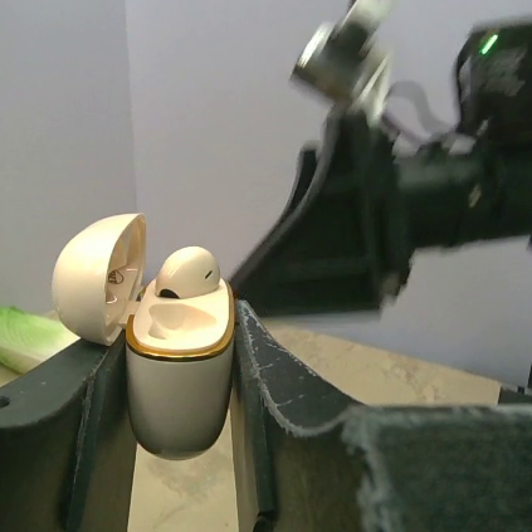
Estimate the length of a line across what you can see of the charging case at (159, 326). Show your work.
Real size ≈ 5.3 cm
Edge pixels: (94, 224), (223, 425)
Size in pixels = √((223 - 94)² + (425 - 224)²) = 239 px
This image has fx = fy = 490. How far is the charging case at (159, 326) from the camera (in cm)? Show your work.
Depth = focal length × real size / size in pixels = 490 × 5.3 / 239 = 10.9 cm
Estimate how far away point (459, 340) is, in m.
0.723
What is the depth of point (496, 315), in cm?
68.7
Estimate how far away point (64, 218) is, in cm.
88.5
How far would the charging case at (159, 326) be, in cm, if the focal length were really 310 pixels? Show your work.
Depth = focal length × real size / size in pixels = 310 × 5.3 / 239 = 6.9 cm
